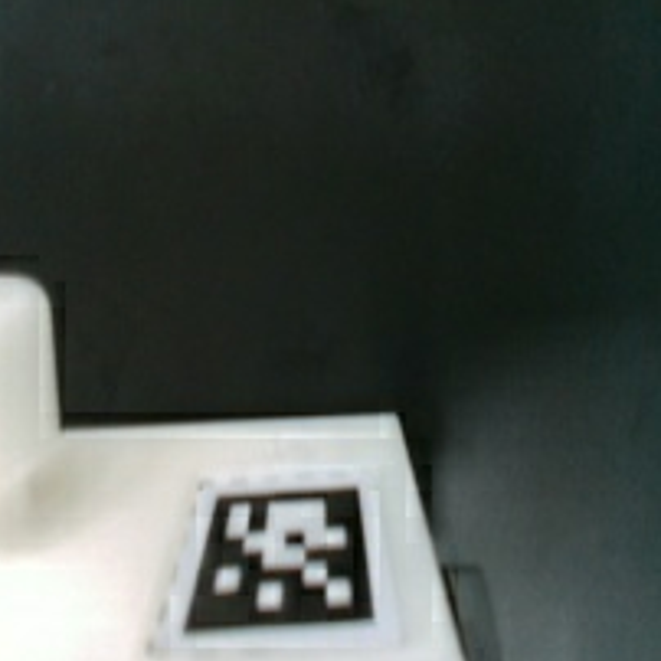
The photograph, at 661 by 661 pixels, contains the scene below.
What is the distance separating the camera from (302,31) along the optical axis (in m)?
0.083

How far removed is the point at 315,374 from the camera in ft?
0.305

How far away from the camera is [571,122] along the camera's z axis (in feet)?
0.289

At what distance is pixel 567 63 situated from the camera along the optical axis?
87mm

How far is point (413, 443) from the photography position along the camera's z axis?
0.314 ft

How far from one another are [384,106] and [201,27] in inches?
1.20

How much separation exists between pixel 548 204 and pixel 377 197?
30 millimetres

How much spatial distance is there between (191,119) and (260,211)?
14mm

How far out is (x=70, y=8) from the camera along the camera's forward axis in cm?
8.2

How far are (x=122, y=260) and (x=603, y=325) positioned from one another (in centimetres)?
8.5

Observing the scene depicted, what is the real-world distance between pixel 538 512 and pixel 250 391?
0.184 feet

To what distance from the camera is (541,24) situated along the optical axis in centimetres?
8.6

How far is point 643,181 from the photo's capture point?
90 millimetres

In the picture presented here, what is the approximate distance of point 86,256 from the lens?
0.088m

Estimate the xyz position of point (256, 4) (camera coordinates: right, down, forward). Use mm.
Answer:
(-12, -29, 81)

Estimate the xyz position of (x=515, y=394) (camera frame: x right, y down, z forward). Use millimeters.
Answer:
(34, 7, 95)

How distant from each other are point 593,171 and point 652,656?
5.8cm

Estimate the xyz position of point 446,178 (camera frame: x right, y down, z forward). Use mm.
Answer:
(20, -15, 89)
